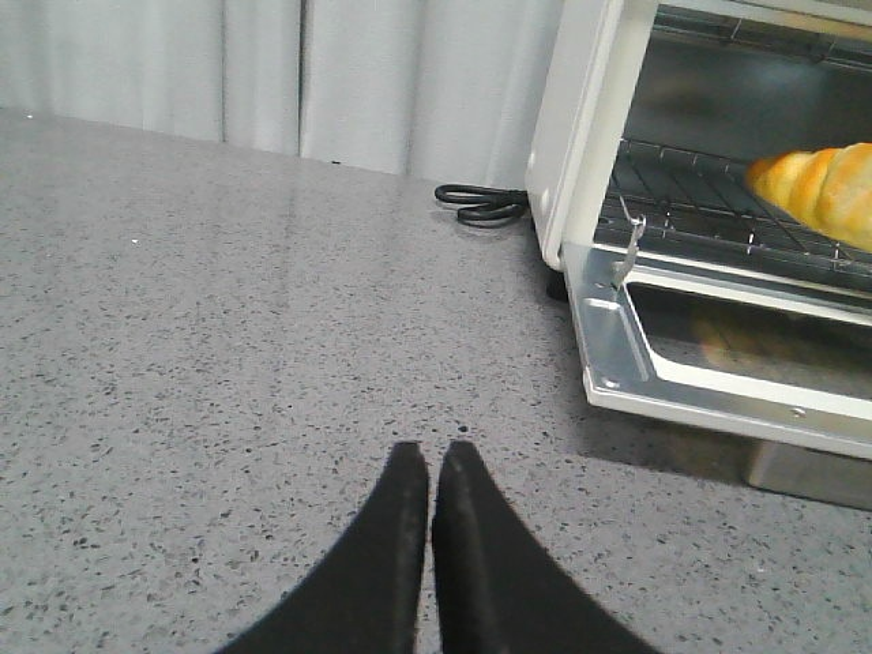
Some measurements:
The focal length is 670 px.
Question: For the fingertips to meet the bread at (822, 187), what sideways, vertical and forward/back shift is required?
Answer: 213 mm right, 0 mm up and 265 mm forward.

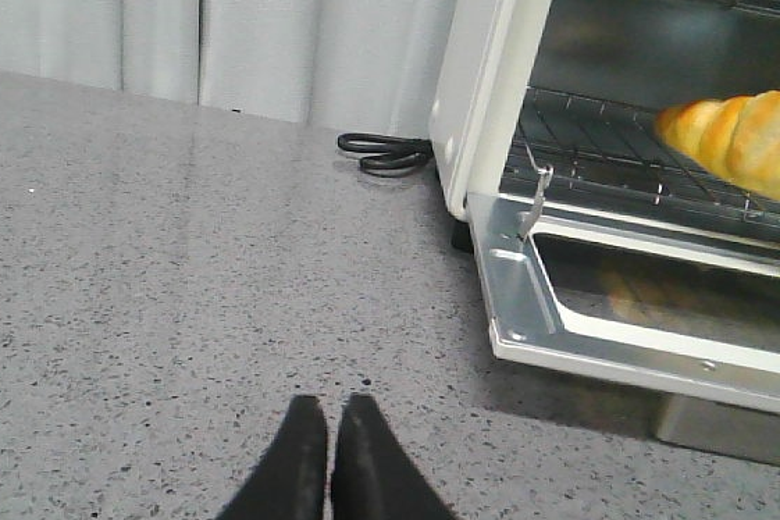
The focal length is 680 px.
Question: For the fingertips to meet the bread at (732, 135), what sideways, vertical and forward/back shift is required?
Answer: 214 mm right, 0 mm up and 265 mm forward.

